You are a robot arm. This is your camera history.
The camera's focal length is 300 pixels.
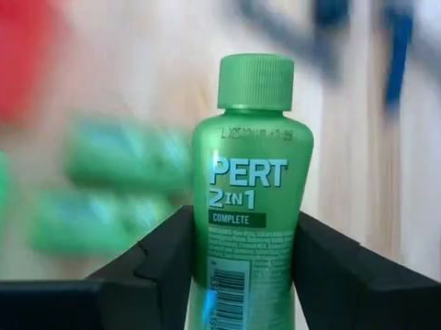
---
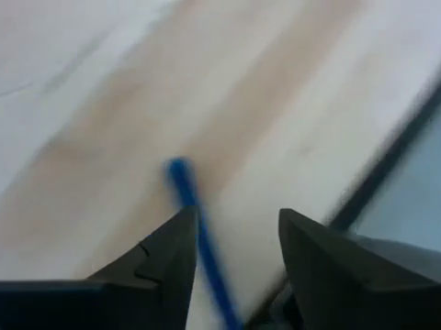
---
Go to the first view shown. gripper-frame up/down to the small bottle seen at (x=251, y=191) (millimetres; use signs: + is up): 21
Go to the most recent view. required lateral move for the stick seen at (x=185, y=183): left
